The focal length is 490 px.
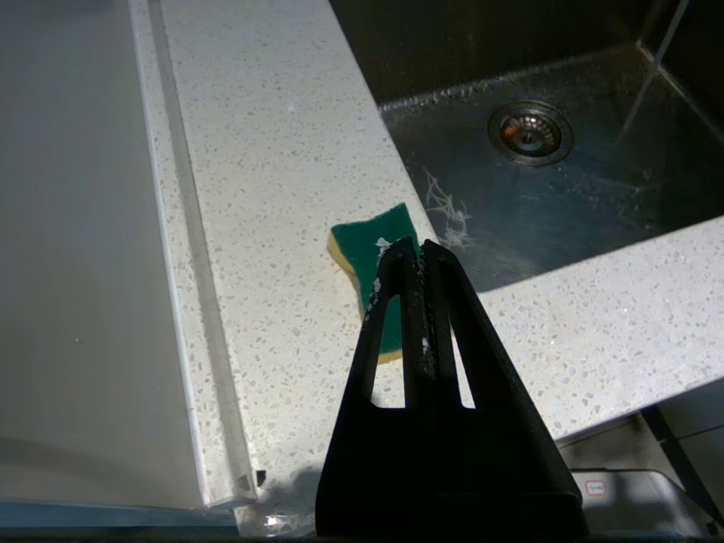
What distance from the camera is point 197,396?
249 mm

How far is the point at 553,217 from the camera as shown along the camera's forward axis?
584 mm

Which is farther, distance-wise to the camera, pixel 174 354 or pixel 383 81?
pixel 383 81

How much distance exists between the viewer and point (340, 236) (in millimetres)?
321

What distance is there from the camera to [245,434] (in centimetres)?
27.1

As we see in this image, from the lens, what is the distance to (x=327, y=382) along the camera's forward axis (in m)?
0.28

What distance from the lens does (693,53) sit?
0.64 metres

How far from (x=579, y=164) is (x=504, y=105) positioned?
13.7 cm

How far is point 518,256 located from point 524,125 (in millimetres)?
207

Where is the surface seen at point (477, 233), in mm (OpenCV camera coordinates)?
(137, -45, 581)

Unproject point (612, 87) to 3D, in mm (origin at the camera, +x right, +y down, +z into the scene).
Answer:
(353, -259, 680)

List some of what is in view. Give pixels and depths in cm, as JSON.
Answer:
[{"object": "sponge", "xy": [363, 237], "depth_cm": 31.8}]

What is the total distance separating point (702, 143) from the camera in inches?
24.53

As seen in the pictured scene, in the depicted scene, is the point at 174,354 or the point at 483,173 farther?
the point at 483,173

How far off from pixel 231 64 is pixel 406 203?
0.703 ft

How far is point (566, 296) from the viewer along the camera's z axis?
0.31 metres

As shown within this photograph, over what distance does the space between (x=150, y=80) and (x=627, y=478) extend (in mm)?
937

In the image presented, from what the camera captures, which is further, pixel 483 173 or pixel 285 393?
pixel 483 173
